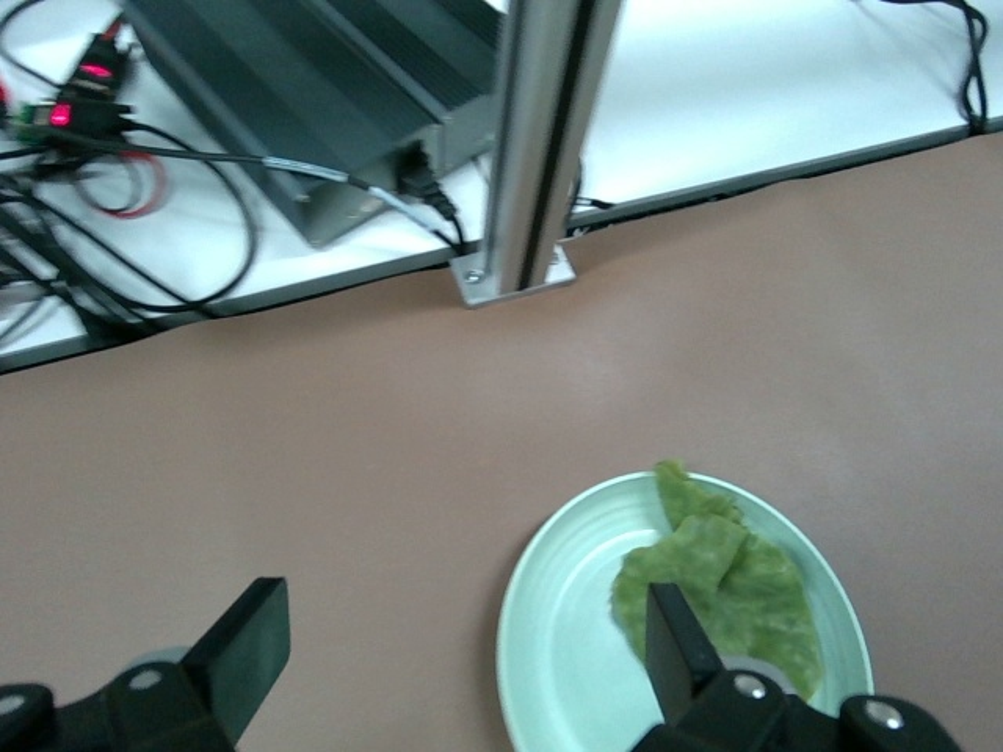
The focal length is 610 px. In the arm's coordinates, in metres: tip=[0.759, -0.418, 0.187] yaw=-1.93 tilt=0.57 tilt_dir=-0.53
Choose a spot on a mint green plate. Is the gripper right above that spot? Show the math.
Mint green plate: pixel (575, 693)
Spot straight below the gripper: (455, 651)
Gap right in the picture ≈ 0.063 m
Gap up in the picture ≈ -0.021 m
Picture right, in the arm's axes = (cos(yaw), sin(yaw)) = (cos(-1.93), sin(-1.93)) = (-0.352, -0.936)
Picture up, in the arm's axes = (-sin(yaw), cos(yaw)) = (0.936, -0.352)
Move = gap right × picture right + gap up × picture up = 0.063 × (-0.352, -0.936) + (-0.021) × (0.936, -0.352) = (-0.042, -0.052) m
Goal = tip + move = (0.759, -0.418) + (-0.042, -0.052) = (0.717, -0.470) m
Distance to move = √((-0.042)² + (-0.052)²) = 0.067 m
Lined up (within 0.02 m)? 0.067 ≥ 0.02, so no
